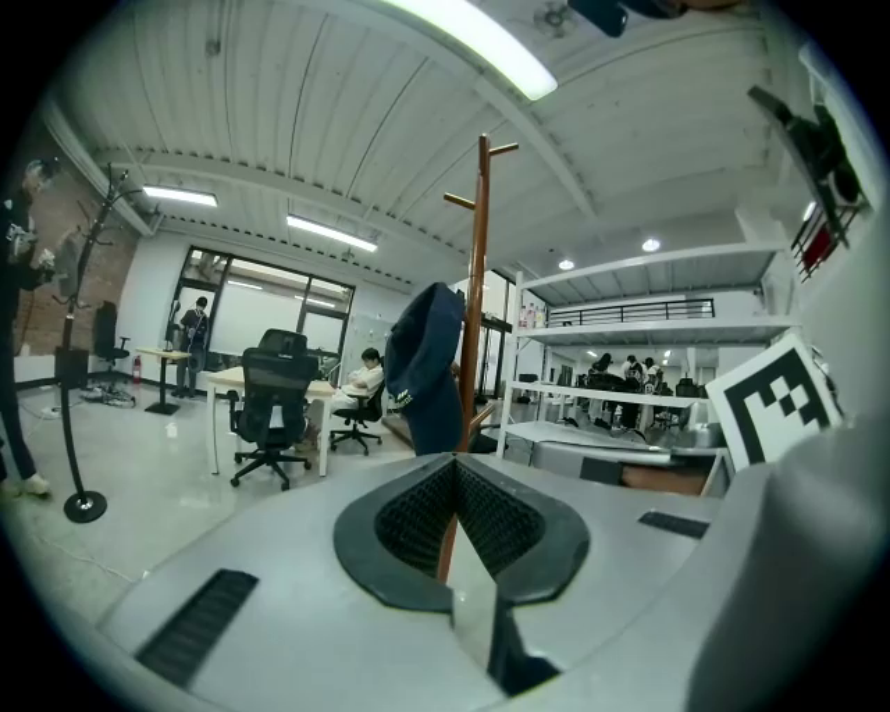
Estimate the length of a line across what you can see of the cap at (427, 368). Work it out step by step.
True size ≈ 10.3 cm
Edge pixels: (384, 368), (451, 369)
Apparent size = sqrt((451 - 384)^2 + (369 - 368)^2) = 67 px
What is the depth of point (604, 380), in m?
1.307
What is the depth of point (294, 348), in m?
1.218
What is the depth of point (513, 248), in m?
2.776
